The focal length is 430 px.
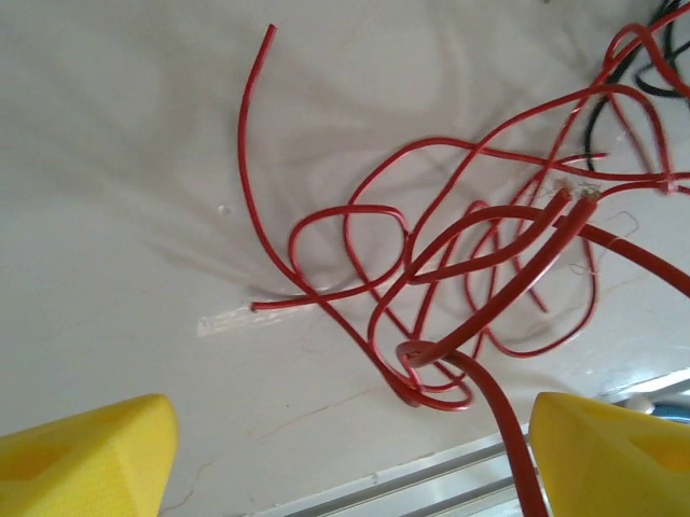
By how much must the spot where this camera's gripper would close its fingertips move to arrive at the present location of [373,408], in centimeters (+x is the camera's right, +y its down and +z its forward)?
(1.3, 4.5, 13.2)

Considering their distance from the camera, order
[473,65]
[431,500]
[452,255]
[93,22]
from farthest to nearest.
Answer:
[431,500] > [452,255] > [473,65] > [93,22]

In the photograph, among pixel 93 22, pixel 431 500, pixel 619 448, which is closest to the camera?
pixel 619 448

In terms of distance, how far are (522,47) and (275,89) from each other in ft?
0.371

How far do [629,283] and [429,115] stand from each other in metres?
0.162

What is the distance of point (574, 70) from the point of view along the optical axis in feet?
0.652

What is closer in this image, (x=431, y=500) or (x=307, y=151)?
(x=307, y=151)

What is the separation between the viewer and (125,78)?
6.08 inches

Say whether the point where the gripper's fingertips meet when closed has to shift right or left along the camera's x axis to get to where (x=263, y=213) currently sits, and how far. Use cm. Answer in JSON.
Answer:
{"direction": "left", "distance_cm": 3.7}

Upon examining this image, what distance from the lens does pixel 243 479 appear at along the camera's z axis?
21.7 cm

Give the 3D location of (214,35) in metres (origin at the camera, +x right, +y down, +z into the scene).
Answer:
(-0.049, -0.084, 0.158)

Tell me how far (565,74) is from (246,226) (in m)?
0.164

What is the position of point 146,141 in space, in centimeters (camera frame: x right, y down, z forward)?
(-7.7, -4.5, 16.2)

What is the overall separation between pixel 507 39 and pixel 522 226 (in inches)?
3.47

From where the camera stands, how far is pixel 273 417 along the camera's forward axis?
21.1 cm

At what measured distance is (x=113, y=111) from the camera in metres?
0.156

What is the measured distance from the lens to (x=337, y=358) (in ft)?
0.690

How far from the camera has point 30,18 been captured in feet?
0.469

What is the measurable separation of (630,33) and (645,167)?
68 millimetres

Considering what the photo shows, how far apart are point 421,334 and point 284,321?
7.1 centimetres

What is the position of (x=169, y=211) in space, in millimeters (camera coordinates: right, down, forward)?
(-71, -19, 171)

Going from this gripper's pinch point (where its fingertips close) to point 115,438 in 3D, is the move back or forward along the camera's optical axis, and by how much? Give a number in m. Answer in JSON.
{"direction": "back", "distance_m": 0.021}

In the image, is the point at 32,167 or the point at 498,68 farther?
the point at 498,68

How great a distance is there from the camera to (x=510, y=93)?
19.4cm

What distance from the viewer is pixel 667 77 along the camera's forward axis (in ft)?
0.682

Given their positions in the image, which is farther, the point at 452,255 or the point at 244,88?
the point at 452,255

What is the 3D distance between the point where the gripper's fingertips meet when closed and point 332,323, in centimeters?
11.1
